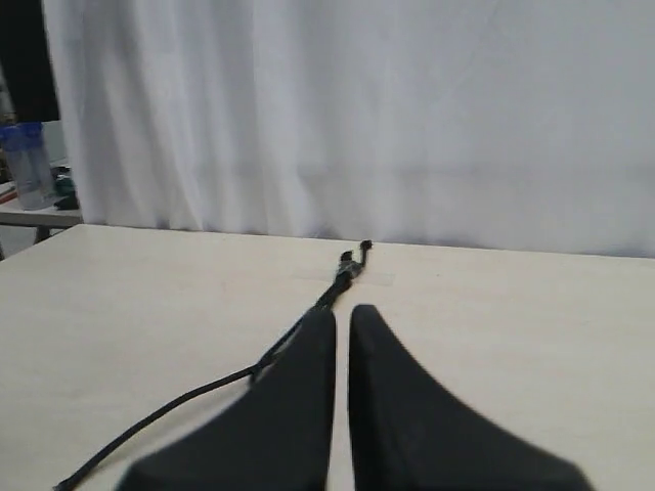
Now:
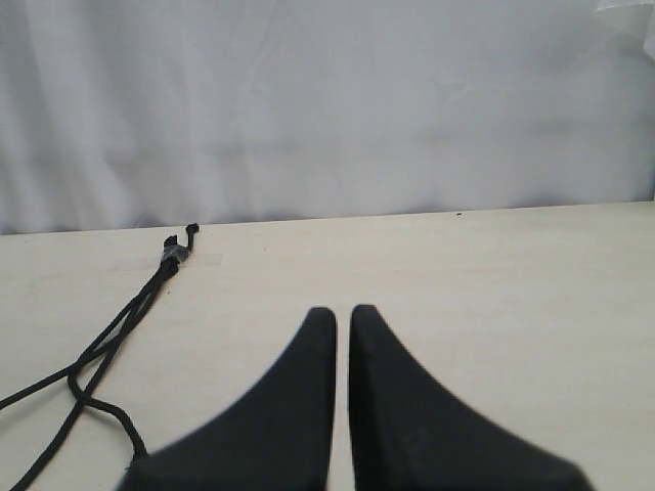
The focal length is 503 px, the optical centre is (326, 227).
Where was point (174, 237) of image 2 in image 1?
[350, 253]
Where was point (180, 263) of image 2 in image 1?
[354, 278]
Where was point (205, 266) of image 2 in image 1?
[377, 285]
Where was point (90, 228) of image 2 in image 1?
[276, 233]
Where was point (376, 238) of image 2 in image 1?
[567, 281]
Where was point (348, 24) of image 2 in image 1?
[561, 44]
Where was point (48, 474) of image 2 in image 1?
hidden
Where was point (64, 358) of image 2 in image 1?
[248, 356]
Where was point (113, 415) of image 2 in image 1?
hidden
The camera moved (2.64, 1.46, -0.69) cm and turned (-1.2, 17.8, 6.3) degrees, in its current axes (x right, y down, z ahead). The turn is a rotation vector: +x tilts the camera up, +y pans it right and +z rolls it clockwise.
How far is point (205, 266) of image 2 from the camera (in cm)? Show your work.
In image 1: (377, 285)
Lens distortion: small
Corrected for the turn = (377, 285) rotated by (1.2, -17.8, -6.3) degrees = (225, 278)
Parallax in x = 225 - 205 = 20 px
Pixels from centre = 225 - 326 = -101 px
Depth = (focal length * move right - pixels from centre * move ahead) / parallax = (503 * 2.64 - (-101) * (-0.69)) / 20 = (1327.92 - 69.69) / 20 = 1258.23 / 20 = 62.9 cm
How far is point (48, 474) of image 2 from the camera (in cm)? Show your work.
In image 1: hidden, so can't triangulate
Estimated depth ≈ 36.3 cm
